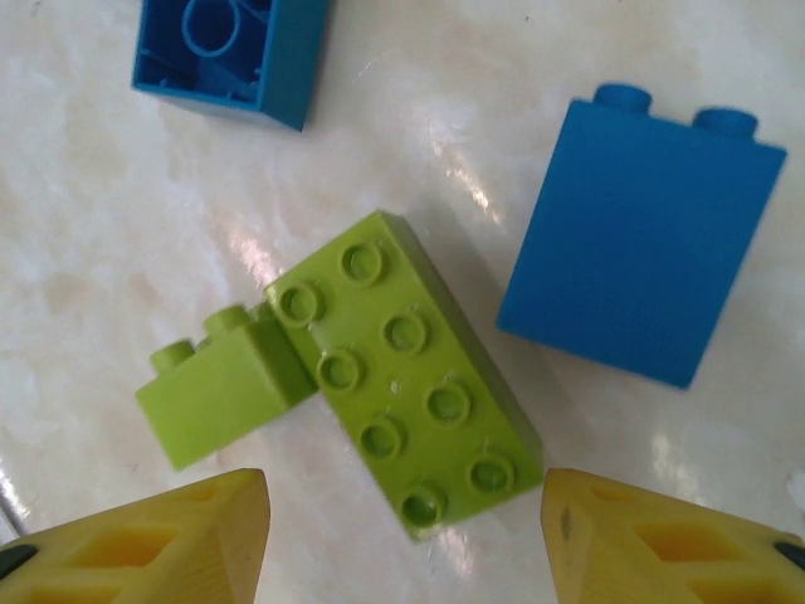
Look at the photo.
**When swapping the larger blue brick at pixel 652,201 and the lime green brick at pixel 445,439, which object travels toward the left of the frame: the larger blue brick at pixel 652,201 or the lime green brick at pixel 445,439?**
The larger blue brick

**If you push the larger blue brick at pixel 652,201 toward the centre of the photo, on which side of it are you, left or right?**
Right

